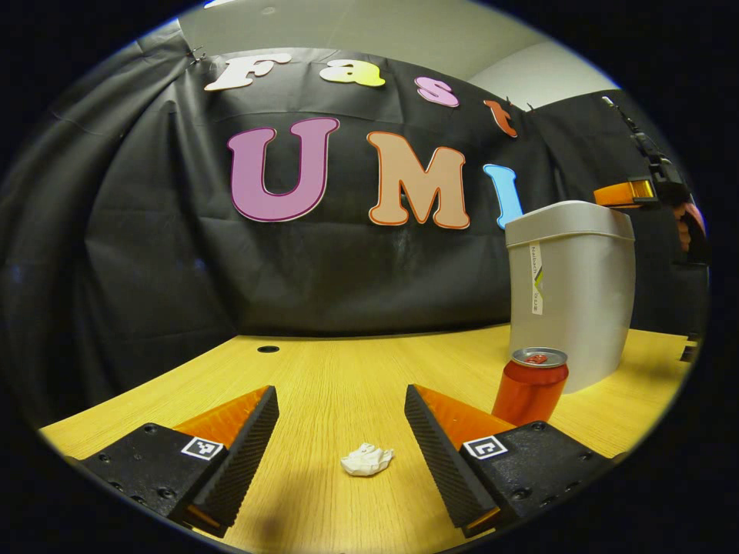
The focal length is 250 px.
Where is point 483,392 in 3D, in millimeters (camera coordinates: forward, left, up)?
(289, -168, -183)

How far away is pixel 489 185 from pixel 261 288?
0.765 meters

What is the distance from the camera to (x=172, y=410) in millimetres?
192

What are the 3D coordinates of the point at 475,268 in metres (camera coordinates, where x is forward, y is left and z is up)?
(0.657, -0.302, 0.030)

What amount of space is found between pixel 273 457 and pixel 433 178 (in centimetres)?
73.5

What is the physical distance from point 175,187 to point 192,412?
1.947ft

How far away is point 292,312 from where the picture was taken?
59.4cm

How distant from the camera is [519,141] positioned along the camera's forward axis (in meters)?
0.729

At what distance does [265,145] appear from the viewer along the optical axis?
49.8 cm

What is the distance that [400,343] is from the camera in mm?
582

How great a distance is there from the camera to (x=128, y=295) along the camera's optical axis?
35.6 centimetres

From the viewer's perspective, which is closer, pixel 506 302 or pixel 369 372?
pixel 369 372

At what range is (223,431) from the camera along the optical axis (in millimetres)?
72

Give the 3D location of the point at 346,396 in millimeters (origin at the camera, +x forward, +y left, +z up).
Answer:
(307, 29, -190)

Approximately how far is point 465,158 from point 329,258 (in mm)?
566

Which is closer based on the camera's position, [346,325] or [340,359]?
[340,359]

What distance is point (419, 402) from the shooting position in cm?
11.5

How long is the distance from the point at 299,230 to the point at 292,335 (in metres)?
0.320

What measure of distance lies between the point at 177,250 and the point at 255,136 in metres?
0.391

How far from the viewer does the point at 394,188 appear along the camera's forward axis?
58.9cm
